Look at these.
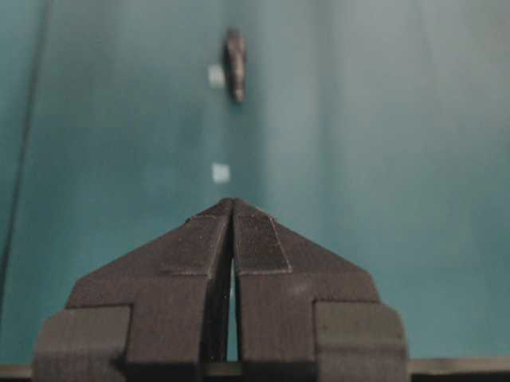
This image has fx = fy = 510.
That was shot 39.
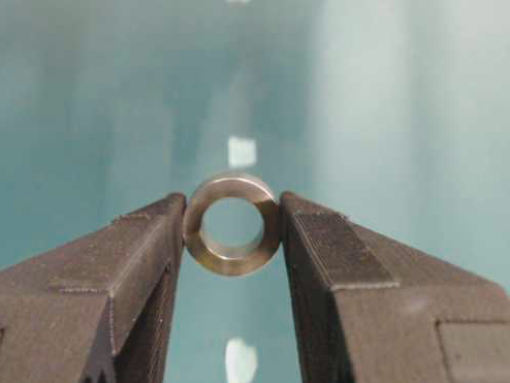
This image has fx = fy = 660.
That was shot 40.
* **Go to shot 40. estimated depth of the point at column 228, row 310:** 27.1 centimetres
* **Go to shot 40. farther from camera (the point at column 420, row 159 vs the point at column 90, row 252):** The point at column 420, row 159
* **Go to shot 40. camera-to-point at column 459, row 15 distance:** 32.6 centimetres
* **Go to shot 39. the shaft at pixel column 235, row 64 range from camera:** 42.6 centimetres
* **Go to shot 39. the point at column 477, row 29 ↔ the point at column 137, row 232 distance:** 34.6 centimetres
